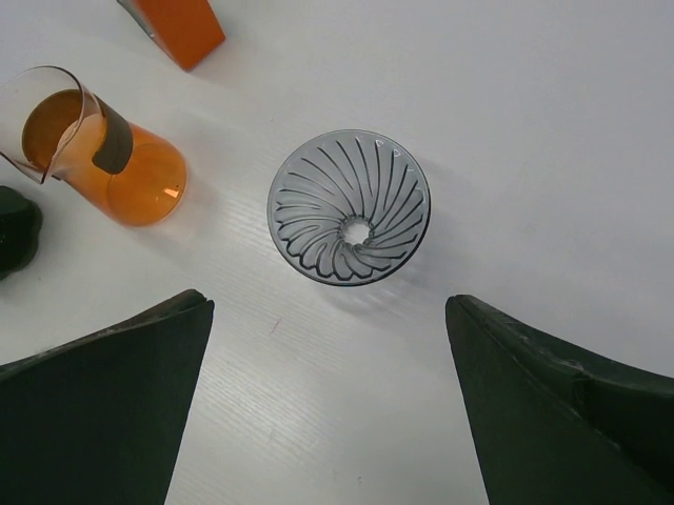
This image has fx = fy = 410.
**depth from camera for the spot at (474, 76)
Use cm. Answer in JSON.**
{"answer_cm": 37.7}

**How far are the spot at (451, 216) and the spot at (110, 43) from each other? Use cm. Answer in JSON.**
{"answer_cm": 40.2}

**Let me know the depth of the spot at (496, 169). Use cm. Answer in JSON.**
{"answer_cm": 35.5}

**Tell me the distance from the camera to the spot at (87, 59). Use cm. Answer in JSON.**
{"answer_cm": 44.0}

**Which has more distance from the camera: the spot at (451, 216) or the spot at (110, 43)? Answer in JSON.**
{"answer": "spot at (110, 43)"}

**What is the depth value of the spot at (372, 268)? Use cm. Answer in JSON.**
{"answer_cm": 28.1}

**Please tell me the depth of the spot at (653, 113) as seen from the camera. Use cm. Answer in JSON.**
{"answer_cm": 34.8}

